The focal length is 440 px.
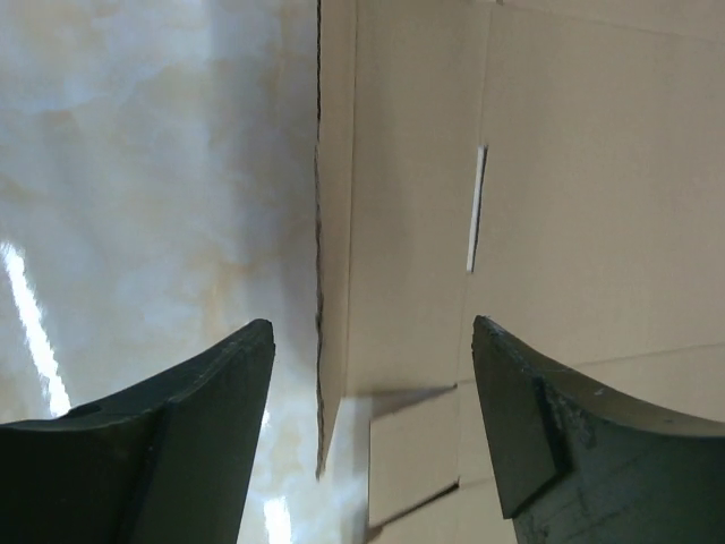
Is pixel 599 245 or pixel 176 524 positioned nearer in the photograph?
pixel 176 524

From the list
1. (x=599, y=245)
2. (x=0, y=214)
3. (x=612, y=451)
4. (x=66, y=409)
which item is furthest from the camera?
(x=599, y=245)

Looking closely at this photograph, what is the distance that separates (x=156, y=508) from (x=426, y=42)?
182 mm

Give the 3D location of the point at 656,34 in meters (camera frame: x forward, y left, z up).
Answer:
(0.216, -0.142, 0.117)

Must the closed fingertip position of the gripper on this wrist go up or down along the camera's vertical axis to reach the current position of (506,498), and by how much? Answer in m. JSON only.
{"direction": "down", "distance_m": 0.037}

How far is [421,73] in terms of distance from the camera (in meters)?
0.184

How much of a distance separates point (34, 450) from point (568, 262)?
0.781ft

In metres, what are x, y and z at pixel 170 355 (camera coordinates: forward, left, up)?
(0.182, 0.082, -0.034)

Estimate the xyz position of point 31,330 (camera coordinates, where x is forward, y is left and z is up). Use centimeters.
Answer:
(16.3, 12.5, -2.1)

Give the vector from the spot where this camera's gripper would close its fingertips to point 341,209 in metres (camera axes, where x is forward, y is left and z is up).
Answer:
(0.039, 0.012, 0.046)

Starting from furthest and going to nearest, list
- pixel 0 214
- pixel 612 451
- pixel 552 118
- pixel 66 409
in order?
pixel 552 118 > pixel 66 409 > pixel 0 214 > pixel 612 451

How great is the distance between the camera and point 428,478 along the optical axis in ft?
0.804

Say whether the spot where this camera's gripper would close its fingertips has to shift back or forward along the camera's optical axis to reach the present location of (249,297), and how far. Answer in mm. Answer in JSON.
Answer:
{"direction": "forward", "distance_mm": 37}

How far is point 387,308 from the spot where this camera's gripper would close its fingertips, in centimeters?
6.0

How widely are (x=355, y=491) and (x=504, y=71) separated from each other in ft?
0.715

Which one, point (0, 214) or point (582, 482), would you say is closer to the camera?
point (582, 482)

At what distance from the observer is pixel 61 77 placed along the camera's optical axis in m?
0.146

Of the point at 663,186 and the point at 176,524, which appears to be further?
the point at 663,186

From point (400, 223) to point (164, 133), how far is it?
101 millimetres

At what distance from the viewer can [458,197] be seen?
0.205 m

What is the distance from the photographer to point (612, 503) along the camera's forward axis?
63 mm

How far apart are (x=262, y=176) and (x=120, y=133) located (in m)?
0.051

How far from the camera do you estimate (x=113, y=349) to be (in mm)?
174

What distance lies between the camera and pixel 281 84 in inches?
6.61

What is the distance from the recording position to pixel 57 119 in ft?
0.487

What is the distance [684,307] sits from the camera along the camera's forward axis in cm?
27.6

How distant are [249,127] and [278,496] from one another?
0.173m
